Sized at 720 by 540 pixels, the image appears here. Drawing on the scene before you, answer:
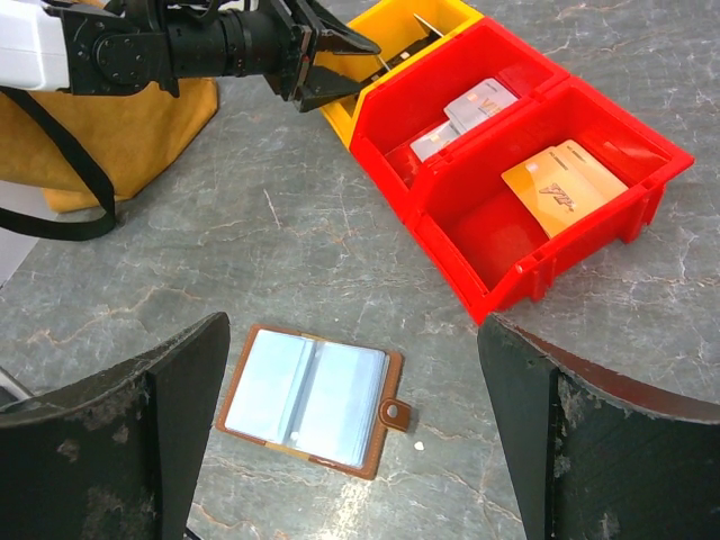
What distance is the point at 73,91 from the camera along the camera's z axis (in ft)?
1.078

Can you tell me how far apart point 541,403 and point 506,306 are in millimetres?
265

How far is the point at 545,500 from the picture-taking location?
0.099 m

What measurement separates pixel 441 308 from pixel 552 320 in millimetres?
91

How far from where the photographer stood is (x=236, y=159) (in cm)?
57.8

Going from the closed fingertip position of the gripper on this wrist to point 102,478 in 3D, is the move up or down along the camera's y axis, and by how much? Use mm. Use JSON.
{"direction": "down", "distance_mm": 18}

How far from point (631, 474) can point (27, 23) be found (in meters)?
0.402

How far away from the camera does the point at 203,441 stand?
125 millimetres

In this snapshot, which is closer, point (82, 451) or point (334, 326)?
point (82, 451)

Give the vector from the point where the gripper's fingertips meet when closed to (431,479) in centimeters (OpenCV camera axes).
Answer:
(5.8, 14.0, 18.2)

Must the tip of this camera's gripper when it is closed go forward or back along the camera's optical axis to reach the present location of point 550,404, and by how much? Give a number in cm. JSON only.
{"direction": "back", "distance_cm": 5.4}

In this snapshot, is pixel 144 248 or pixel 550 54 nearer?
pixel 550 54

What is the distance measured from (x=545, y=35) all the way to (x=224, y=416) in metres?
0.530

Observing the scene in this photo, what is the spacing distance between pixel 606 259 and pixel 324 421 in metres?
0.270

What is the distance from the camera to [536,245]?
38.2 cm

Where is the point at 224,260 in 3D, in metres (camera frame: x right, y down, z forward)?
(-0.153, -0.013, 0.504)

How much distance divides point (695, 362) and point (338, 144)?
40.4 cm

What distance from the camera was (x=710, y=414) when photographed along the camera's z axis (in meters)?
0.065

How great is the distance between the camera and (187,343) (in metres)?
0.115

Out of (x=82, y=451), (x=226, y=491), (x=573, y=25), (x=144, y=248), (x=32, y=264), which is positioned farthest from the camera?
(x=32, y=264)

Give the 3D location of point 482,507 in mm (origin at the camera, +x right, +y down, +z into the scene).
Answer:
(89, 169, 313)

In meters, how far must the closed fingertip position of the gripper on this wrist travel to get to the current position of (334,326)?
0.271

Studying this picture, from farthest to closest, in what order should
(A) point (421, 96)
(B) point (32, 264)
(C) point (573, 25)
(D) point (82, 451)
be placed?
(B) point (32, 264) > (C) point (573, 25) > (A) point (421, 96) > (D) point (82, 451)

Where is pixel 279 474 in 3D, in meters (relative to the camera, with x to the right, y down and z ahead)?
(-0.067, 0.172, 0.373)

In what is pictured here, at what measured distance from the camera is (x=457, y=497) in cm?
32.1

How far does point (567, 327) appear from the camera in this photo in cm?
34.7

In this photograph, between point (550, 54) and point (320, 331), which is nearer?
point (320, 331)
